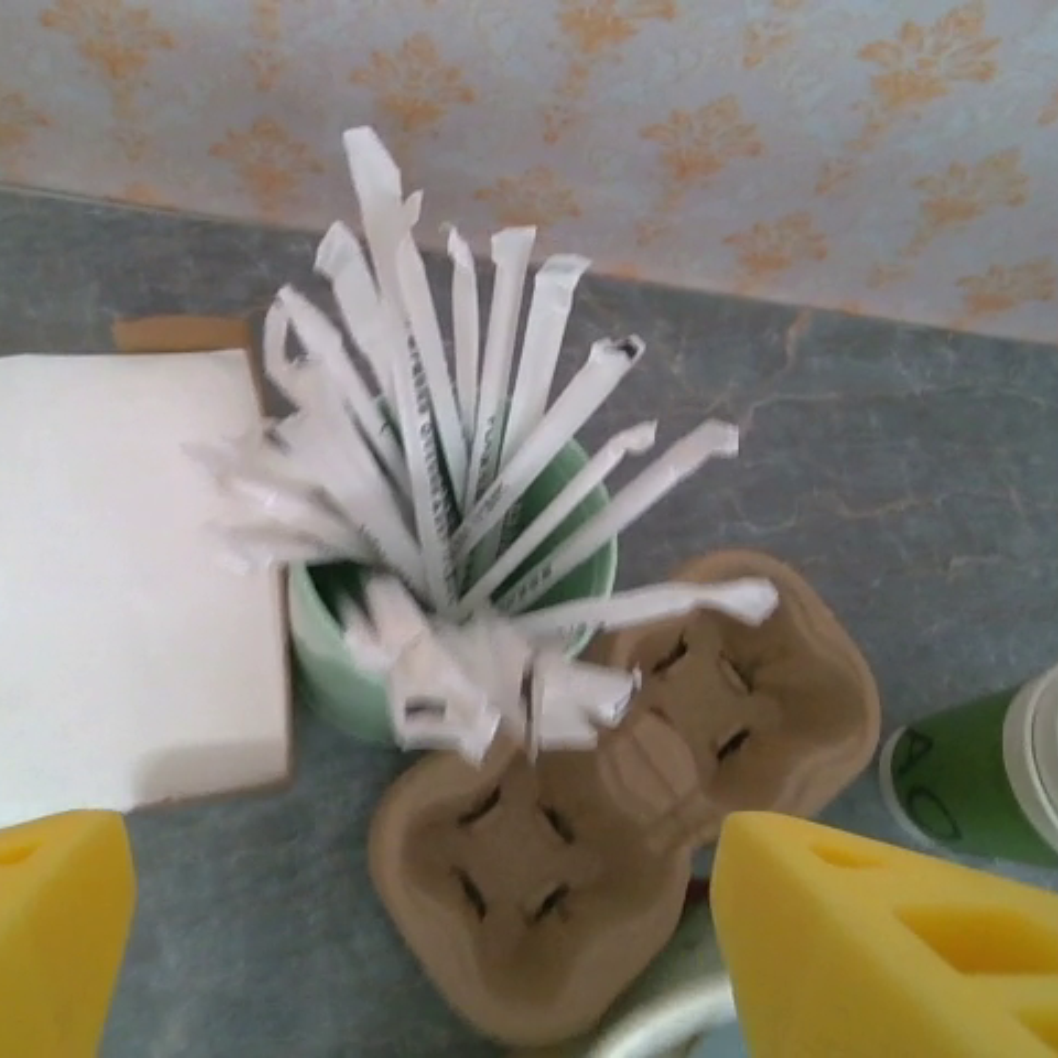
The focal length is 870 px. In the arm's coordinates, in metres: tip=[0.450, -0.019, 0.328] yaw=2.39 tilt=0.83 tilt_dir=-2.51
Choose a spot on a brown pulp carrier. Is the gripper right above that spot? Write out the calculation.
Brown pulp carrier: pixel (598, 814)
Where the gripper would land: (295, 857)
Gap right in the image ~ 0.113 m
Gap up in the image ~ 0.015 m
Image right, in the arm's axes = (cos(yaw), sin(yaw)) = (cos(2.39), sin(2.39)) = (-0.731, 0.683)
Image up, in the arm's axes = (-sin(yaw), cos(yaw)) = (-0.683, -0.731)
Move = gap right * image right + gap up * image up = 0.113 * (-0.731, 0.683) + 0.015 * (-0.683, -0.731) = (-0.093, 0.066) m
Goal = tip + move = (0.450, -0.019) + (-0.093, 0.066) = (0.357, 0.047) m
Length of the move = sqrt((-0.093)**2 + 0.066**2) = 0.114 m
Lined up (within 0.02 m)? 0.114 >= 0.02, so no
